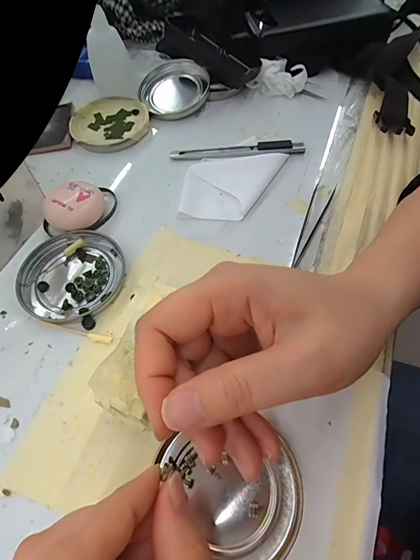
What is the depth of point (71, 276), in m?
0.255
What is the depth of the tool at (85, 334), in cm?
23.7
